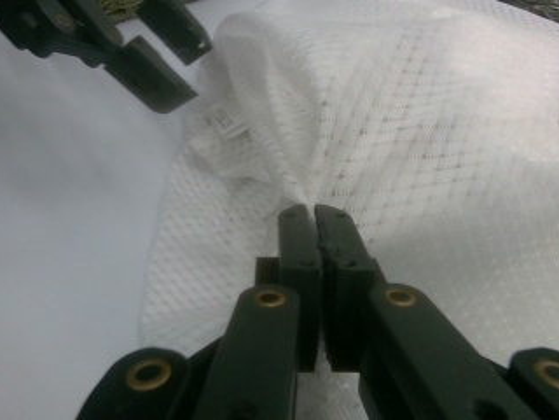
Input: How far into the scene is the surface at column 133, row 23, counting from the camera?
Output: 309 millimetres
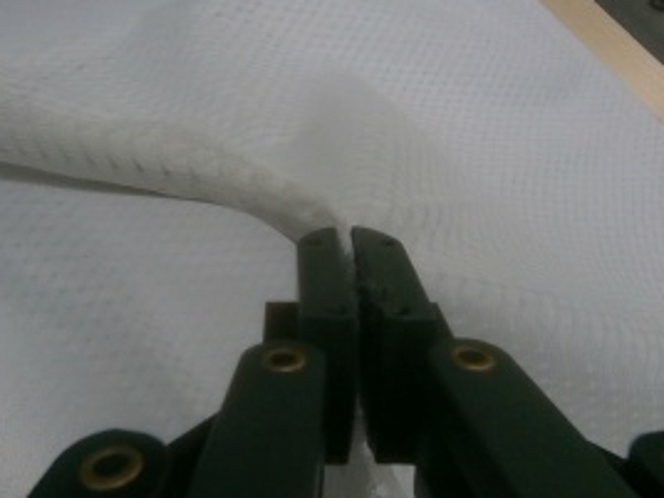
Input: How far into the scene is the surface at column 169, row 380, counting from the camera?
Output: 192 millimetres
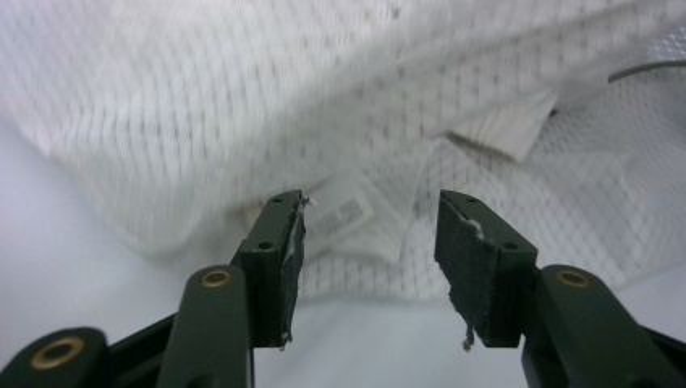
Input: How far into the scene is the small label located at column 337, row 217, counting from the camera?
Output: 163 millimetres
